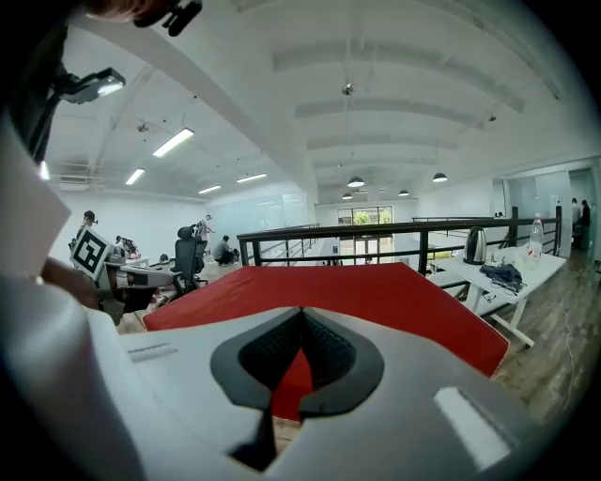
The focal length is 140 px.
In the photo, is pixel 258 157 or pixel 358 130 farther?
pixel 258 157

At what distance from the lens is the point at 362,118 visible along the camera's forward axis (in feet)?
9.429

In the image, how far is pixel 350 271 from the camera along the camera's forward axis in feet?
2.786

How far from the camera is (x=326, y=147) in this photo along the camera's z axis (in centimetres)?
418.9

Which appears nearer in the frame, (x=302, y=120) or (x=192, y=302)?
(x=192, y=302)

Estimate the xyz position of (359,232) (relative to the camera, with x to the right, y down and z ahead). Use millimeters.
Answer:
(444, -51, 1029)

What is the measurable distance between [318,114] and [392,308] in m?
4.053

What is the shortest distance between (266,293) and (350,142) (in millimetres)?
5087

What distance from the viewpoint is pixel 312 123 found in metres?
3.127

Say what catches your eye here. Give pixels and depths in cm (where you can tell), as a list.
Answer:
- tablecloth [376,302]: 49.2 cm
- kettle [475,245]
- white desk [533,273]

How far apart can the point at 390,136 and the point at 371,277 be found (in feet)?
16.601

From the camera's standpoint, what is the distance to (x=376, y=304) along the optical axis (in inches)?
18.62

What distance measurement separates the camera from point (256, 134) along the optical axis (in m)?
1.459

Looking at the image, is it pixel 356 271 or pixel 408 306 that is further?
pixel 356 271

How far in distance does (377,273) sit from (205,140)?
499.7cm

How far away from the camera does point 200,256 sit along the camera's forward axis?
2.589 meters

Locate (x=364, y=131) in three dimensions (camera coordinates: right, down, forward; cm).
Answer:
(191.4, -320.1, 342.4)

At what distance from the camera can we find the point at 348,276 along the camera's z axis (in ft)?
2.549
